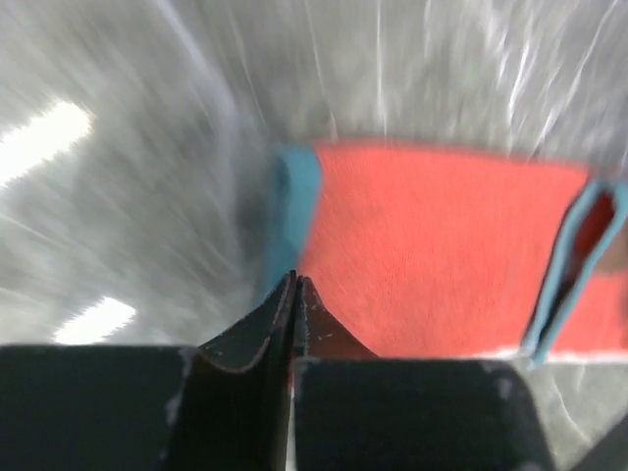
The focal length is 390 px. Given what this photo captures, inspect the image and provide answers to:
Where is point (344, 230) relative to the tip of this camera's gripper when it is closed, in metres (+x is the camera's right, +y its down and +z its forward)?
(0.021, -0.021, 0.027)

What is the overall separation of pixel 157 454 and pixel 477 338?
0.786 ft

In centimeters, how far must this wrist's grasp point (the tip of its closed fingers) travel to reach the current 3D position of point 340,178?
5.1

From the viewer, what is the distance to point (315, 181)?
0.163 metres

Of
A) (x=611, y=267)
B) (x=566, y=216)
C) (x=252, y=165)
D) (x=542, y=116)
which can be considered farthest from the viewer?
(x=611, y=267)

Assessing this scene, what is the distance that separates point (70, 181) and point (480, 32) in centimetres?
18.4

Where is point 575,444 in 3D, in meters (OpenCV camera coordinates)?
(0.248, 0.195, 0.358)

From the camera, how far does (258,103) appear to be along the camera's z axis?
14.7cm

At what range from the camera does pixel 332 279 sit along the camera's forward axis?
7.17 inches

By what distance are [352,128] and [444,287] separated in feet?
0.342

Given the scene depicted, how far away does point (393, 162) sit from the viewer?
17.6 cm

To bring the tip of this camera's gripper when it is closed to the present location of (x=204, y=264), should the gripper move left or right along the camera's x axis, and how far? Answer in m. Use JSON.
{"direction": "left", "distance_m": 0.039}

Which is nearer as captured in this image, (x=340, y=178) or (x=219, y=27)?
(x=219, y=27)

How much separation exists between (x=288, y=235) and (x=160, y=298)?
0.193 ft

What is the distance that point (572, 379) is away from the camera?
1.039 feet

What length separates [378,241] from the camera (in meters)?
0.186

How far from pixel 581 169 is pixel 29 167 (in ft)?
0.914

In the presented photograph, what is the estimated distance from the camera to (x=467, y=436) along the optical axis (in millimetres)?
30

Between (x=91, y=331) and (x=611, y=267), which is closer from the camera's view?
(x=91, y=331)

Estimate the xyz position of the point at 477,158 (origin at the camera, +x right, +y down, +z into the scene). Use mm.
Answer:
(84, -41, 195)

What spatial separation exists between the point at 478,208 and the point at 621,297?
0.159 m

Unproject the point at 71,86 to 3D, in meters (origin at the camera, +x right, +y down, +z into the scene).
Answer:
(-0.078, -0.049, 0.123)

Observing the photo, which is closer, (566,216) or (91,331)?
(91,331)

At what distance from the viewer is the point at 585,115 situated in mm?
222

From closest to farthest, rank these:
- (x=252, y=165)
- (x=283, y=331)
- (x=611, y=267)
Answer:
(x=283, y=331) < (x=252, y=165) < (x=611, y=267)

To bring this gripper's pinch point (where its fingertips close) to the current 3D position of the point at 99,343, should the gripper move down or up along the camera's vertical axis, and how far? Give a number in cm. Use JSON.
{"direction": "down", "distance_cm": 2.5}

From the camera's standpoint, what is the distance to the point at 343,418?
3.0 centimetres
